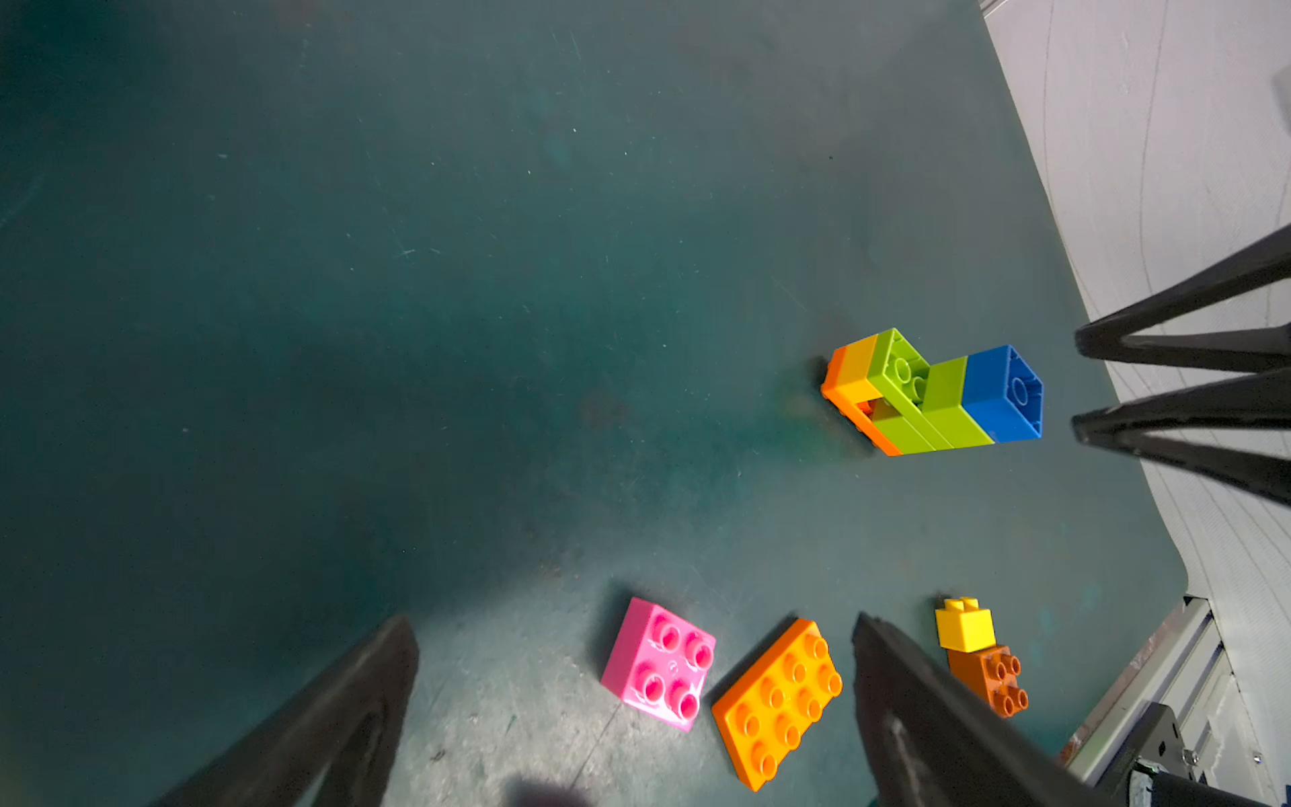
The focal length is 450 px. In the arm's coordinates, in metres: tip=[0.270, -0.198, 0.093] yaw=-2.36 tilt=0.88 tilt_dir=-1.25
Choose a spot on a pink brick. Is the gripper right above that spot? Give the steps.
Pink brick: at (660, 664)
Spot straight below the gripper: (534, 601)
Gap right in the picture ≈ 0.043 m
Gap up in the picture ≈ -0.020 m
Picture right, in the arm's axes = (cos(yaw), sin(yaw)) = (cos(-2.36), sin(-2.36)) = (-0.710, -0.704)
Picture up, in the arm's axes = (-sin(yaw), cos(yaw)) = (0.704, -0.710)
Move = gap right · picture right + gap up · picture up = 0.043 · (-0.710, -0.704) + (-0.020) · (0.704, -0.710) = (-0.045, -0.016) m
Target = tip + move = (0.270, -0.198) + (-0.045, -0.016) = (0.225, -0.214) m
Length of the move = √((-0.045)² + (-0.016)²) = 0.048 m
Lined up (within 0.02 m)? 0.048 ≥ 0.02, so no
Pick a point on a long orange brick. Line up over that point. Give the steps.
Long orange brick: at (778, 701)
Spot straight below the gripper: (534, 601)
Gap right in the picture ≈ 0.105 m
Gap up in the picture ≈ -0.042 m
Picture right, in the arm's axes = (cos(yaw), sin(yaw)) = (cos(-2.36), sin(-2.36)) = (-0.710, -0.704)
Picture up, in the arm's axes = (-sin(yaw), cos(yaw)) = (0.704, -0.710)
Move = gap right · picture right + gap up · picture up = 0.105 · (-0.710, -0.704) + (-0.042) · (0.704, -0.710) = (-0.104, -0.044) m
Target = tip + move = (0.270, -0.198) + (-0.104, -0.044) = (0.166, -0.242) m
Length of the move = √((-0.104)² + (-0.044)²) = 0.113 m
Lined up before moving (within 0.02 m)? 0.113 ≥ 0.02, so no
